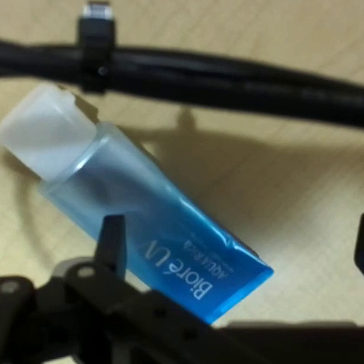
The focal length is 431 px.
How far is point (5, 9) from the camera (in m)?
0.166
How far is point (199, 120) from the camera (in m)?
0.201
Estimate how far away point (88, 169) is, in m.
0.170
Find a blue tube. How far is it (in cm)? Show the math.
Pixel: (156, 205)
Edge pixels: (17, 105), (239, 301)
Size in pixels = √((239 − 17)² + (301 − 105)²) = 296 px
Real size ≈ 13.2 cm
Distance from the camera = focal length × real size ÷ size in pixels = 431 × 13.2 ÷ 296 = 19.2 cm
